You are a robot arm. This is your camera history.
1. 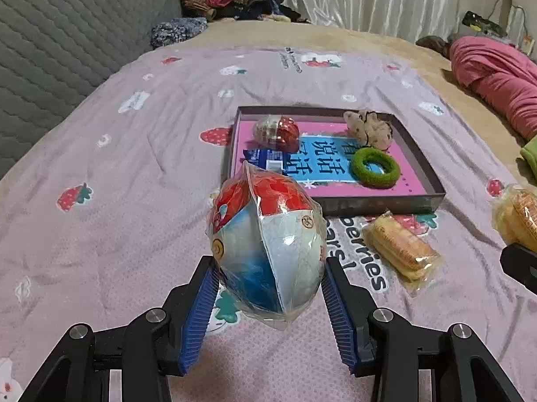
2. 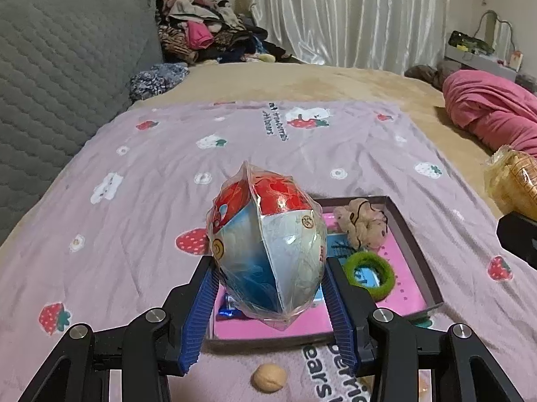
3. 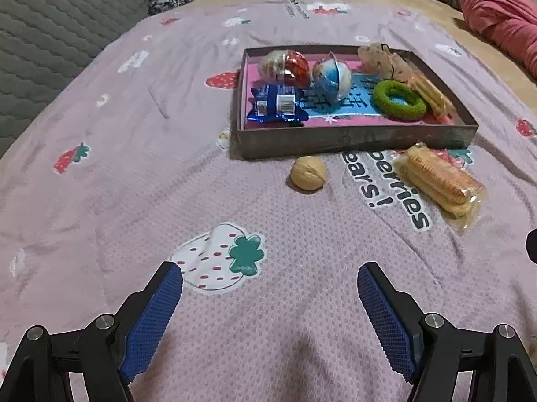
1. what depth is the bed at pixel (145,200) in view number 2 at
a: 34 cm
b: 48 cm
b: 48 cm
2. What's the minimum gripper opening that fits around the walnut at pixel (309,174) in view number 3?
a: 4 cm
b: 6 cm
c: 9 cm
a: 4 cm
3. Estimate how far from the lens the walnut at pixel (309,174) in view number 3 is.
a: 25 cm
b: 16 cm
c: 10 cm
a: 25 cm
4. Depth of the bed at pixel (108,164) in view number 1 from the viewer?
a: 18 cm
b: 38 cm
b: 38 cm
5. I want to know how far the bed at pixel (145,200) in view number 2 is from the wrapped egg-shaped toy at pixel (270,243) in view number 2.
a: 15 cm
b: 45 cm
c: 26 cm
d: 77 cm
b: 45 cm
